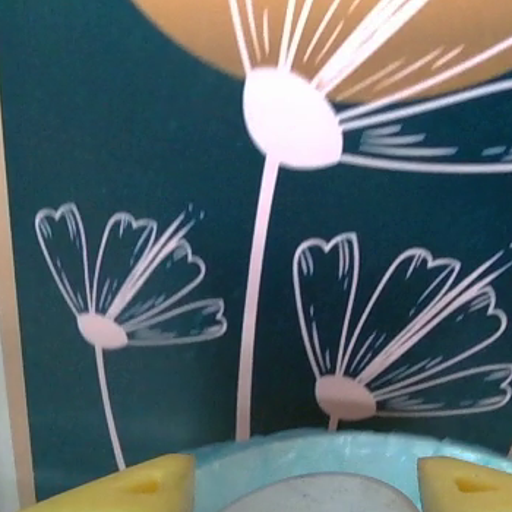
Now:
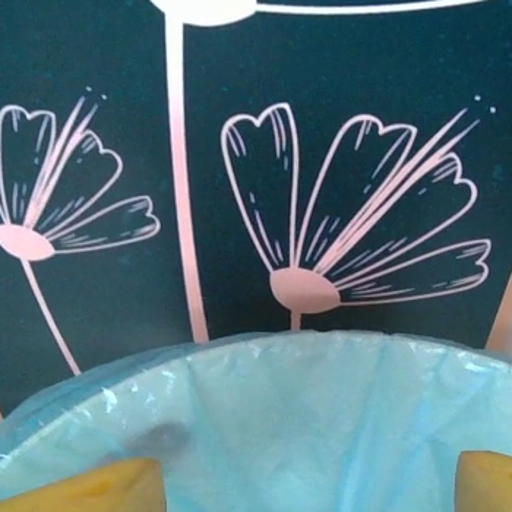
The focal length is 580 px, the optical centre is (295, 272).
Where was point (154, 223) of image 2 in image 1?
[222, 324]
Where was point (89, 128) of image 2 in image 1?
[184, 238]
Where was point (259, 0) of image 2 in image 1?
[344, 152]
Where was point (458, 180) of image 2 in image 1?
[491, 311]
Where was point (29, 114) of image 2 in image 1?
[135, 223]
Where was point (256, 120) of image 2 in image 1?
[326, 246]
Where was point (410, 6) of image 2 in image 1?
[464, 168]
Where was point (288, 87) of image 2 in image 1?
[357, 221]
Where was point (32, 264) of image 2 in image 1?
[105, 351]
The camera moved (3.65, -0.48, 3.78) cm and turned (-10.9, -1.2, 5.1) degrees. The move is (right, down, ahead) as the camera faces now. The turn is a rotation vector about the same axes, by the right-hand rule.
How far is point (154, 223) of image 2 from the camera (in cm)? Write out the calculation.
Same point in image 1: (222, 324)
Lens distortion: small
Corrected for the turn = (222, 324) rotated by (10.9, 1.2, -5.1) degrees = (234, 219)
Parallax in x = 234 - 154 = 80 px
Pixels from centre = 234 - 295 = -61 px
Depth = (focal length * move right - pixels from centre * move ahead) / parallax = (580 * 3.65 - (-61) * 3.78) / 80 = (2117 - (-230.58)) / 80 = 2347.58 / 80 = 29.3 cm
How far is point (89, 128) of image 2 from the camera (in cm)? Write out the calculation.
Same point in image 1: (184, 238)
Lens distortion: small
Corrected for the turn = (184, 238) rotated by (10.9, 1.2, -5.1) degrees = (186, 135)
Parallax in x = 186 - 89 = 97 px
Pixels from centre = 186 - 295 = -109 px
Depth = (focal length * move right - pixels from centre * move ahead) / parallax = (580 * 3.65 - (-109) * 3.78) / 97 = (2117 - (-412.02)) / 97 = 2529.02 / 97 = 26.1 cm
